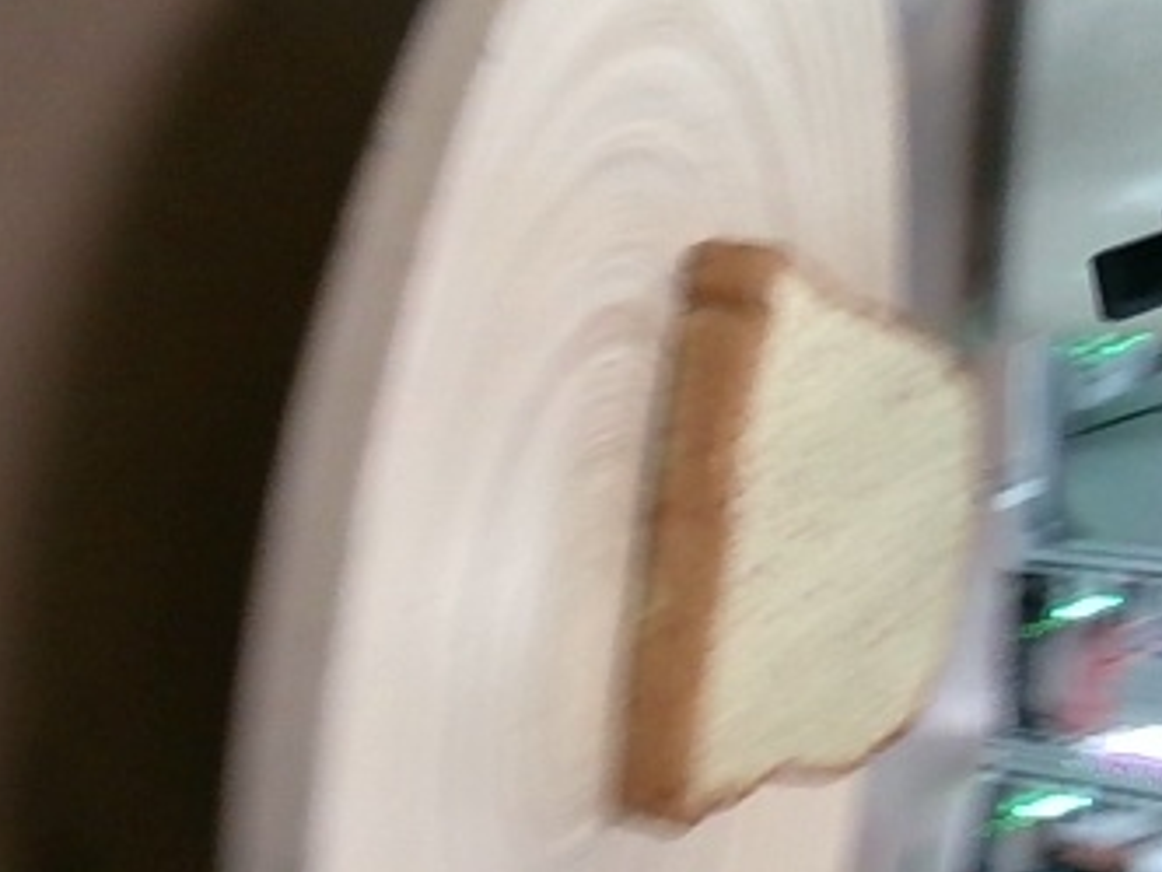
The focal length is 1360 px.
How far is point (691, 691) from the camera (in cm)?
25.9
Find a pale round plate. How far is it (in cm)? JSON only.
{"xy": [652, 54], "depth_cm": 21.4}
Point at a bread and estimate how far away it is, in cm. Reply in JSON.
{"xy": [824, 421], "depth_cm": 28.5}
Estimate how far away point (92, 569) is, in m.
0.151
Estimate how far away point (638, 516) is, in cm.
25.3
